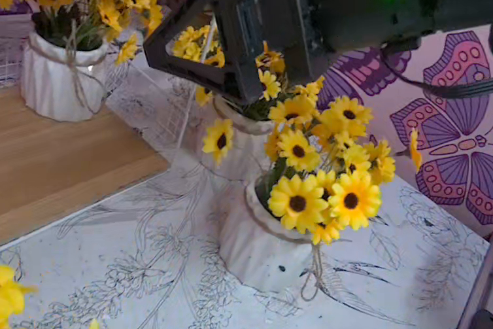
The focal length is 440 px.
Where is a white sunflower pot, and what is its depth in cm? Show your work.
Pixel: (266, 253)
Endpoints: (229, 213), (297, 282)
Span in pixels = √((297 - 229)² + (282 - 213)²) = 97 px
True span ≈ 9.0 cm
Distance = focal length · true span / span in pixels = 440 · 9.0 / 97 = 40.8 cm
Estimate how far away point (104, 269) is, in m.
0.387
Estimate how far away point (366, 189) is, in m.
0.339
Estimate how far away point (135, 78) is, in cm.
63.0
